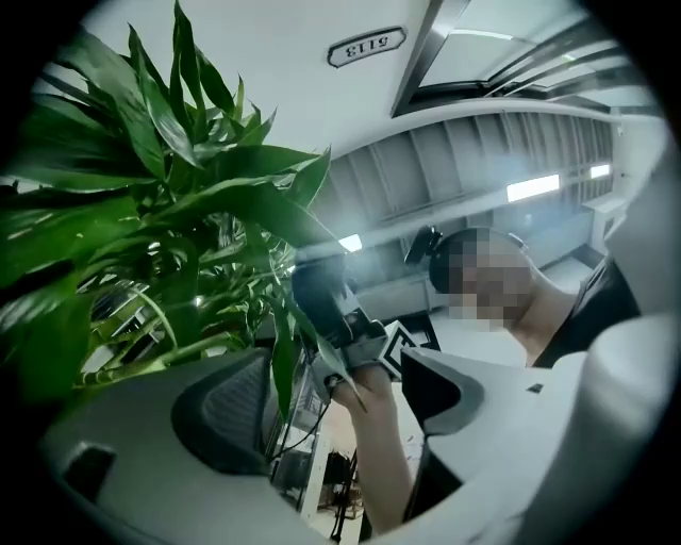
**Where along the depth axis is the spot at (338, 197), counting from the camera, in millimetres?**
Maybe 1941 millimetres.

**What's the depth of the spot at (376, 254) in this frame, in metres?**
The depth is 2.228 metres.

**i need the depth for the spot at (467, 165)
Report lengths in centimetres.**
About 145.5 centimetres.

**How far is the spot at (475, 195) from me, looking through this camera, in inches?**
Its depth is about 61.9 inches.

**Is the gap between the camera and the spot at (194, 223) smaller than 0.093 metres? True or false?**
False.

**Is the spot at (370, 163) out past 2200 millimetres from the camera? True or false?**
False.

